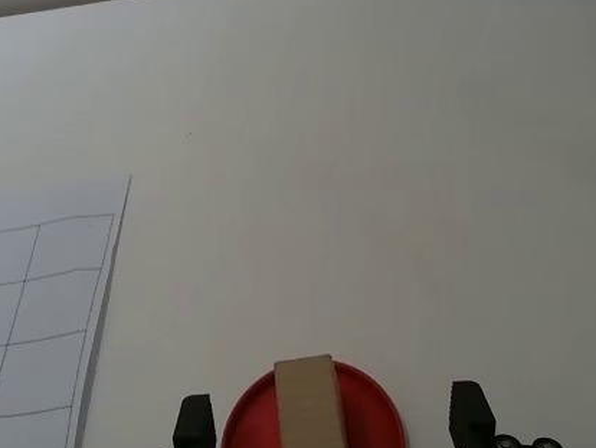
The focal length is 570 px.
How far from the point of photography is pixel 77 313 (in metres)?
0.25

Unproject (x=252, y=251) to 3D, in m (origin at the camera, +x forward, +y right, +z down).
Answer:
(0.259, -0.020, 0.013)

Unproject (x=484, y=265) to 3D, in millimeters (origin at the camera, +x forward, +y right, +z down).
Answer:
(236, 79, 18)

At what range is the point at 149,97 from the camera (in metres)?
0.33

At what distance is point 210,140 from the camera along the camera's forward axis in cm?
30.4

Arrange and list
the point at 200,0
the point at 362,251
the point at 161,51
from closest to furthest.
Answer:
the point at 362,251 → the point at 161,51 → the point at 200,0

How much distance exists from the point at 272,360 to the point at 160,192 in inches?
4.40

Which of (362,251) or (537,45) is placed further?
(537,45)

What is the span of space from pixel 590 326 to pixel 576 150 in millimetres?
92

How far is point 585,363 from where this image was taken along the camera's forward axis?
204 mm

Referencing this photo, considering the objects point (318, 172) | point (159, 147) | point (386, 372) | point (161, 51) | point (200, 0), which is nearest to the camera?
point (386, 372)

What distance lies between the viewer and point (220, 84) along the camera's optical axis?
32.9 centimetres

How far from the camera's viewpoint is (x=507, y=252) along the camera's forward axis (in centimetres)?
23.8

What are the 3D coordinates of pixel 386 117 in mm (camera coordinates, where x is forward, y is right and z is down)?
(294, 46, -54)

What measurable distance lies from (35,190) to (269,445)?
192 millimetres

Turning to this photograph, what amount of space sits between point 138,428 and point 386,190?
0.15 metres

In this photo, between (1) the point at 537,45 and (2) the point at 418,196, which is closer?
(2) the point at 418,196

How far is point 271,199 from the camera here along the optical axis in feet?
0.90

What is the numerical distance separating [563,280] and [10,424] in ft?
0.76

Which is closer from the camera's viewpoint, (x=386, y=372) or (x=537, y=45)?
(x=386, y=372)

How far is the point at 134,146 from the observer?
31.1cm

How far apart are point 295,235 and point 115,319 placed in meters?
0.09

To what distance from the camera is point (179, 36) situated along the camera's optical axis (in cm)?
36.0
